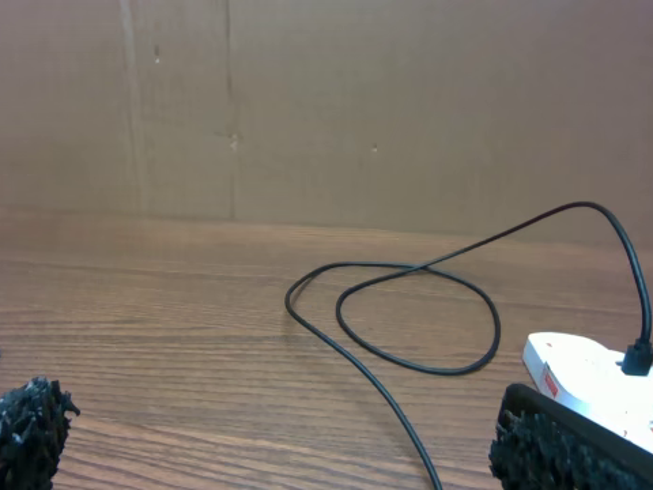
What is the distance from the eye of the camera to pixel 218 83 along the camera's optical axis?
1.863ft

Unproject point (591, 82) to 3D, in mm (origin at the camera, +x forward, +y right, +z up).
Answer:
(545, 309, 192)

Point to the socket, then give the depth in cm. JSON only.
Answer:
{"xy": [596, 381], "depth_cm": 29.7}

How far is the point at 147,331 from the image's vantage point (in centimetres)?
40.2

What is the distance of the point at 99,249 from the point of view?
1.781ft

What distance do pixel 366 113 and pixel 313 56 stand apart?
0.097m

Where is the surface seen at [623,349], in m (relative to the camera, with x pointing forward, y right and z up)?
(0.419, 0.265, -0.093)

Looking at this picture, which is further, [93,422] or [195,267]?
[195,267]

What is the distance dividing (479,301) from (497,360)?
92 millimetres

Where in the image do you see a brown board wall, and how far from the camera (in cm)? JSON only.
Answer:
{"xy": [290, 110], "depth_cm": 57.8}

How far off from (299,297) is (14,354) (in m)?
0.269

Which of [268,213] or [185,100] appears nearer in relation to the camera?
[185,100]

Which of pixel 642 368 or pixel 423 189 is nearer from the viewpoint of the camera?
pixel 642 368

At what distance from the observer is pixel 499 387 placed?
1.198 ft

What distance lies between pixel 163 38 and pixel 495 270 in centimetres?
50.4

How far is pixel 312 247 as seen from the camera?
57.6 centimetres

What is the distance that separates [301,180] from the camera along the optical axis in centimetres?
61.5

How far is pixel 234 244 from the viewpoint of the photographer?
0.575 metres

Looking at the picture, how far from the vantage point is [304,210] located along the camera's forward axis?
63.3 cm
